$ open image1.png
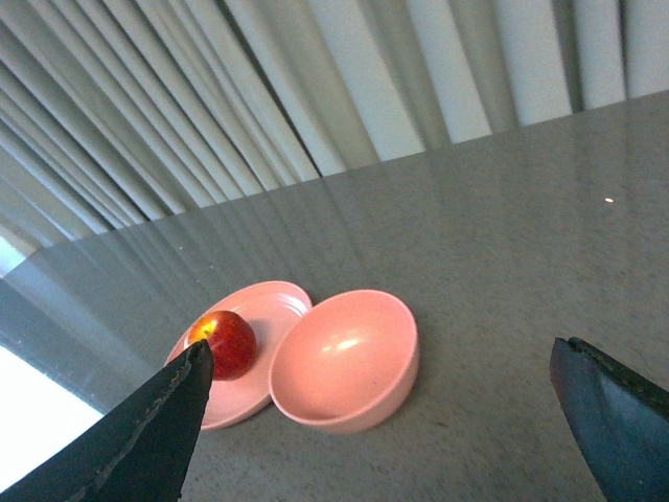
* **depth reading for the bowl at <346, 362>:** 39.8 cm
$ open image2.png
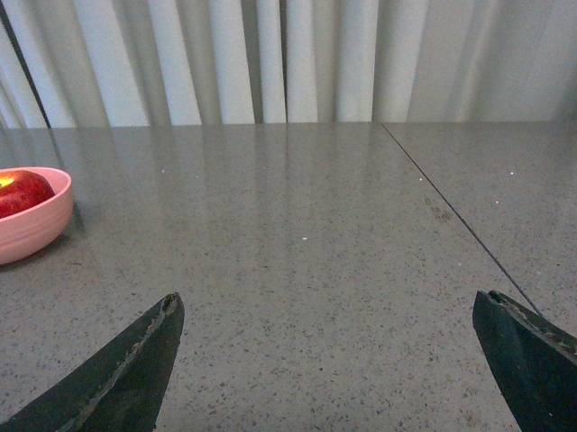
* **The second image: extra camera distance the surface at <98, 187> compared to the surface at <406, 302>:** 19.4 cm
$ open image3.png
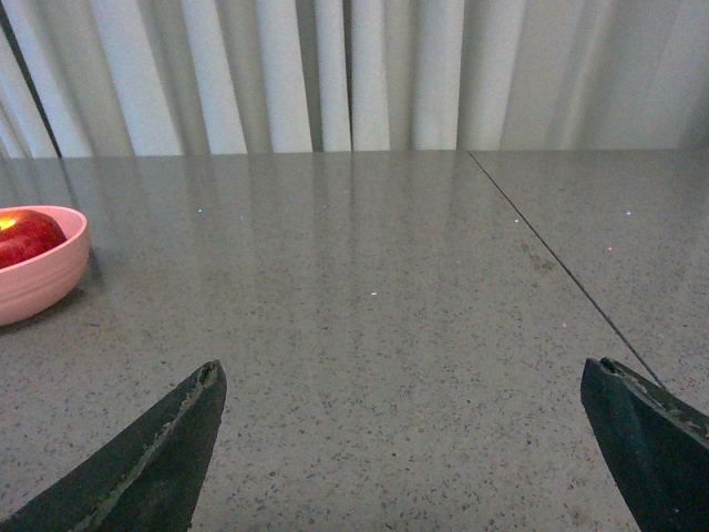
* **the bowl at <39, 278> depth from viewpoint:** 29.8 cm
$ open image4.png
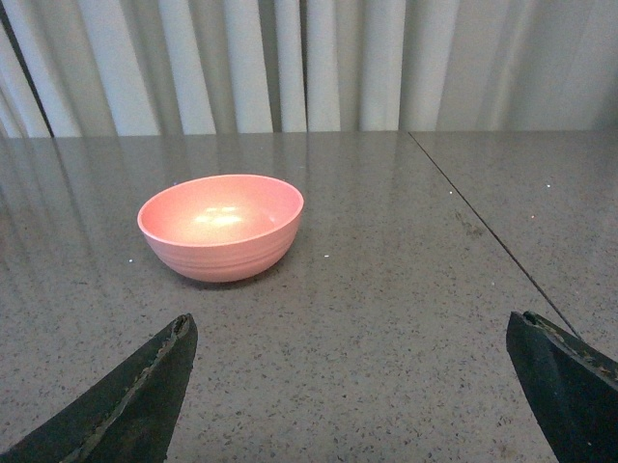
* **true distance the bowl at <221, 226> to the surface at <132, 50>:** 47.2 cm
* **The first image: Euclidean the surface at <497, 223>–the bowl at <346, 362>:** 24.1 cm
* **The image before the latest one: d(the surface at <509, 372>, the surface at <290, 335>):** 14.9 cm
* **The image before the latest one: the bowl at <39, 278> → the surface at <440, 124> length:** 60.0 cm
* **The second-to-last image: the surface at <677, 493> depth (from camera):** 7.5 cm
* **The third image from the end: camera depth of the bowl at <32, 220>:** 29.6 cm
